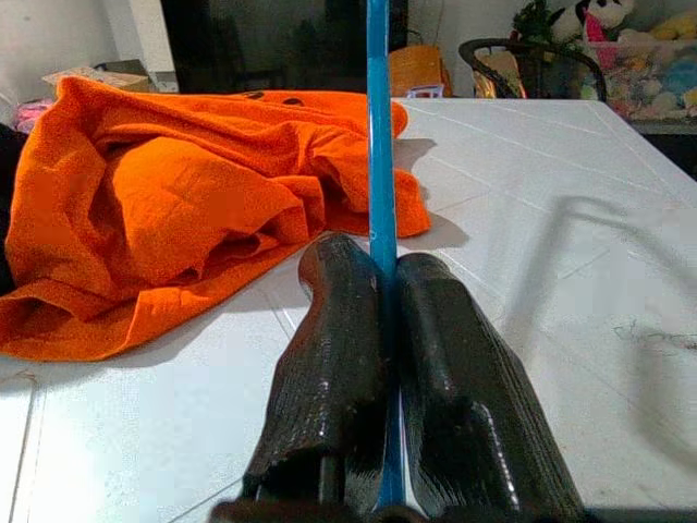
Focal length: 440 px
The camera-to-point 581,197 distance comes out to 14.4 in.
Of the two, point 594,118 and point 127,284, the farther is point 594,118.
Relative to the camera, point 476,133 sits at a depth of 20.4 in.
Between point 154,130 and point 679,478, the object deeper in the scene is point 154,130.
